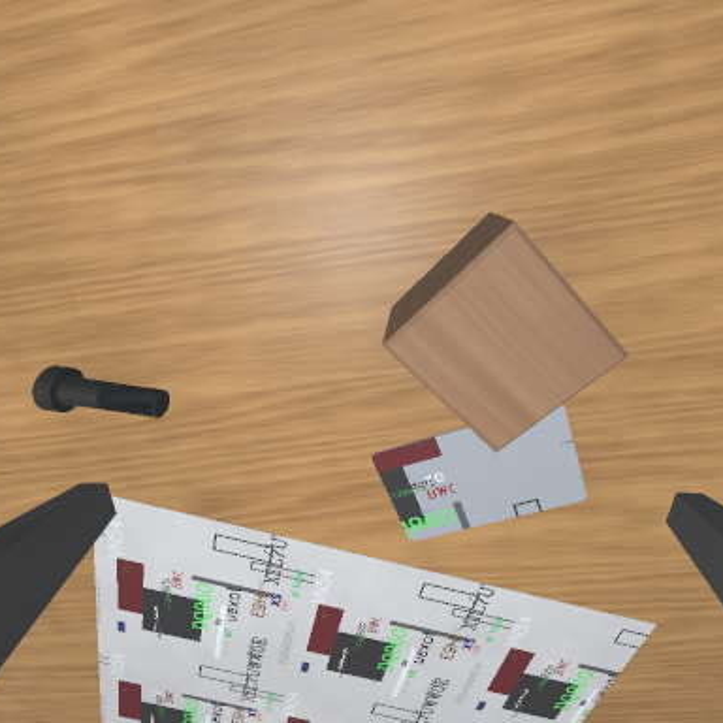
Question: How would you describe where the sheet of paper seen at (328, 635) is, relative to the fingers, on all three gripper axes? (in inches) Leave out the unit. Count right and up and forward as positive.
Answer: (-1.5, -7.1, 3.7)

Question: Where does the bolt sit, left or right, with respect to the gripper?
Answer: left

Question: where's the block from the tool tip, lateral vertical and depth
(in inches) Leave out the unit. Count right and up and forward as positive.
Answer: (1.2, 0.7, 1.9)

